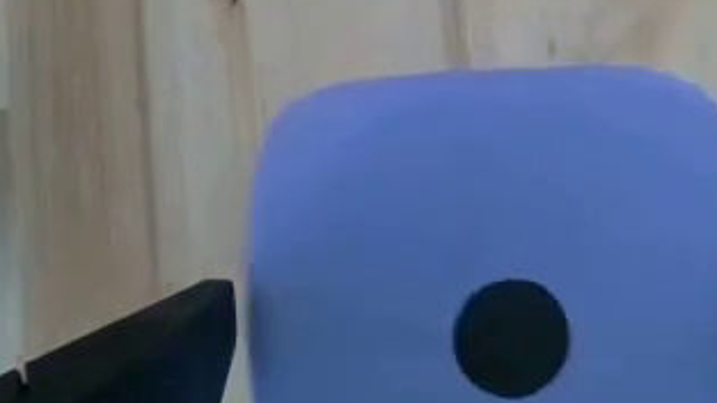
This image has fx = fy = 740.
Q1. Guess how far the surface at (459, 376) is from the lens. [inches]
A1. ~4.0 in

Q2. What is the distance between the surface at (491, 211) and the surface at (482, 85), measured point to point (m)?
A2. ~0.018 m

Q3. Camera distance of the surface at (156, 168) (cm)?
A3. ~19.6 cm

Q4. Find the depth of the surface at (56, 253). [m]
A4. ~0.198 m

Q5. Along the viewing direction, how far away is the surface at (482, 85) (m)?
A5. ~0.105 m

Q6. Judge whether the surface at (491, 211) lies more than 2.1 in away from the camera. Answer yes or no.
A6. yes

